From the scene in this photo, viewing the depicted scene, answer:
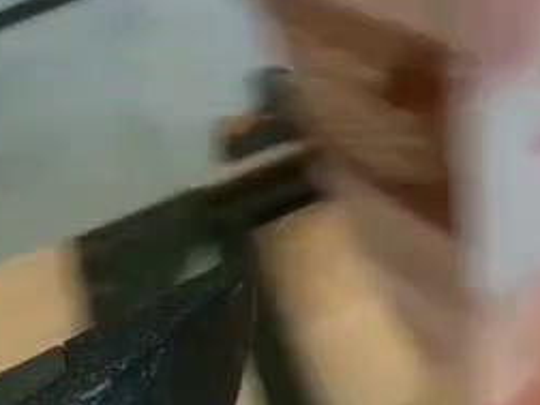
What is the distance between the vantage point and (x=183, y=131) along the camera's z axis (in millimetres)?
1471

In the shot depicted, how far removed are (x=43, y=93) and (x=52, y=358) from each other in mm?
1631

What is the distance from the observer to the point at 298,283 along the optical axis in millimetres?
312

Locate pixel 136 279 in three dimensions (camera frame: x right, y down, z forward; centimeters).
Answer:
(-5.3, 3.2, 31.0)

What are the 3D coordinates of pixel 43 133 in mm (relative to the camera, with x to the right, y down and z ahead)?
(-456, -146, 1566)

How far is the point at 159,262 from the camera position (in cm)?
31.1

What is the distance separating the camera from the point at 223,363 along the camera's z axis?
99 millimetres

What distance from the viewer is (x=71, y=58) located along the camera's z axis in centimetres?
165.4

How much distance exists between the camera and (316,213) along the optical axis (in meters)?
0.323

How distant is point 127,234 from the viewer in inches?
12.60

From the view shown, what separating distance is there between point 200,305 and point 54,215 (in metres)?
1.422

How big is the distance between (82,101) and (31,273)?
1308 millimetres

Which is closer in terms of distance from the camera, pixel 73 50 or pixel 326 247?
pixel 326 247

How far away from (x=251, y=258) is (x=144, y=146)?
1.201 meters

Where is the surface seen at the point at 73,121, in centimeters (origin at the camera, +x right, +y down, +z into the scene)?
(-39.6, -17.3, 156.1)

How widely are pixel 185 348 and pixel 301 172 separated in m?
0.233

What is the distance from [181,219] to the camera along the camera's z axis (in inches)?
12.50

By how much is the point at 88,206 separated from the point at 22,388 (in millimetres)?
1410

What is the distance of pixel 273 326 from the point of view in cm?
29.6
